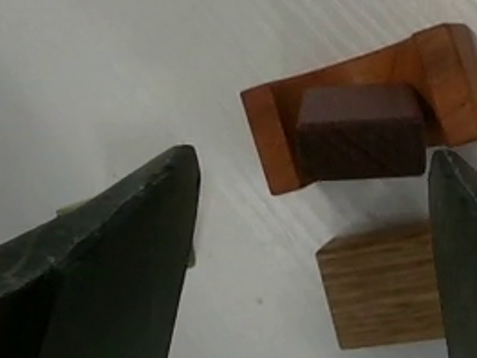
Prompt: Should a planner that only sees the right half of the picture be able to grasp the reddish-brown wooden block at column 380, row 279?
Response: Yes

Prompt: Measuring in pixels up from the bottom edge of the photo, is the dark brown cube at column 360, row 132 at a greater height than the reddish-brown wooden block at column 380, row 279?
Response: Yes

